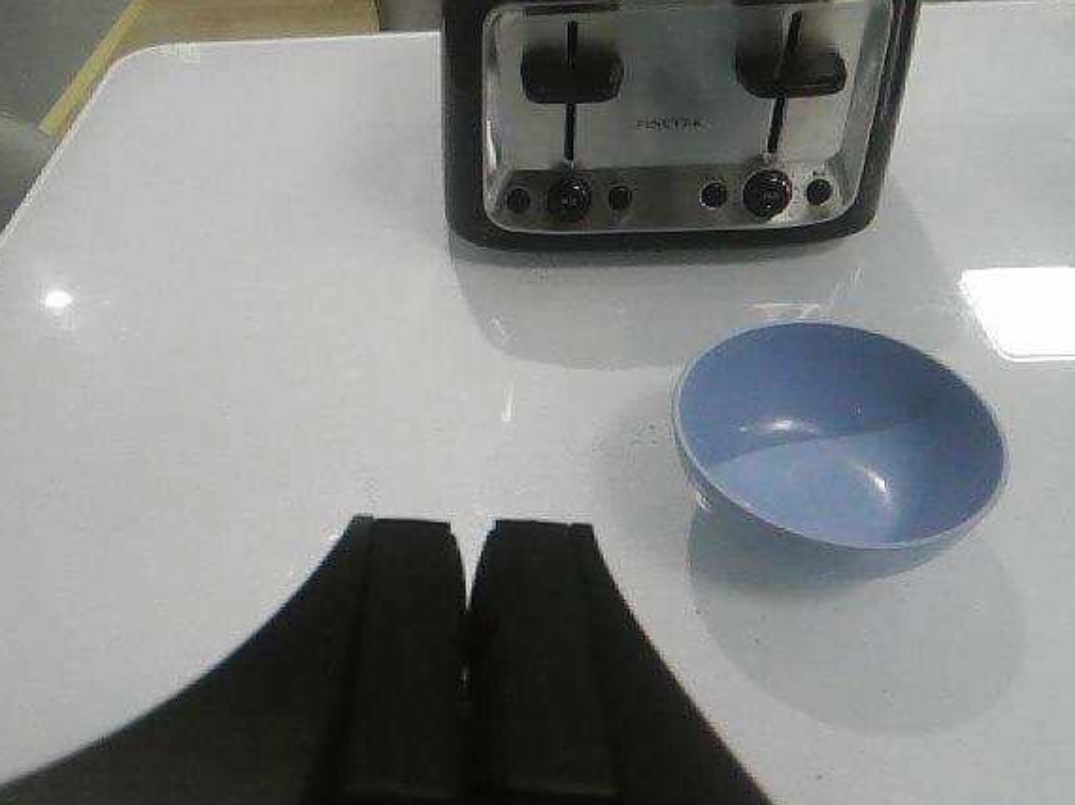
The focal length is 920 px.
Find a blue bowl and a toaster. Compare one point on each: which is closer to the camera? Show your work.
Blue bowl: pixel (834, 445), depth: about 45.0 cm
Toaster: pixel (632, 106), depth: about 51.8 cm
Compare the depths: 45.0 < 51.8
Closer: blue bowl
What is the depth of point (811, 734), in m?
0.357
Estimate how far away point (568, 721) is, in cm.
7.9
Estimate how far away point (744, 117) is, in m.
0.519
